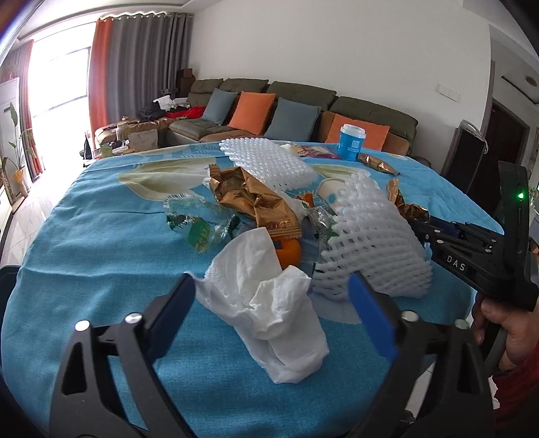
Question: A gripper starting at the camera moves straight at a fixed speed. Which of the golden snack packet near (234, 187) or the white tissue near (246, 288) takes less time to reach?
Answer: the white tissue

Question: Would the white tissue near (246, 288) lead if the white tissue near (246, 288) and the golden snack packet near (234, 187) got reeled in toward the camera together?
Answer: yes

